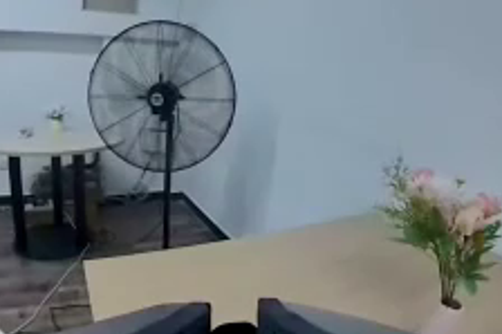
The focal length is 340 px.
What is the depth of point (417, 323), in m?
0.540
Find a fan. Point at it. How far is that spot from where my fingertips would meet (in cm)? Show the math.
Where the fingertips would meet: at (214, 291), depth ≈ 10.7 cm
Fan: at (160, 84), depth ≈ 170.9 cm
Ahead = object depth - fingertip depth = 170.9 - 10.7 = 160.2 cm
Right of the fingertips ≈ -38.1 cm
Down from the fingertips ≈ -30.0 cm
Total distance = √(ahead² + right² + down²) = √(160.2² + (-38.1)² + (-30.0)²) = 167.4 cm
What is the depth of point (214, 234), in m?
2.433
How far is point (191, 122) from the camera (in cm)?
174.8
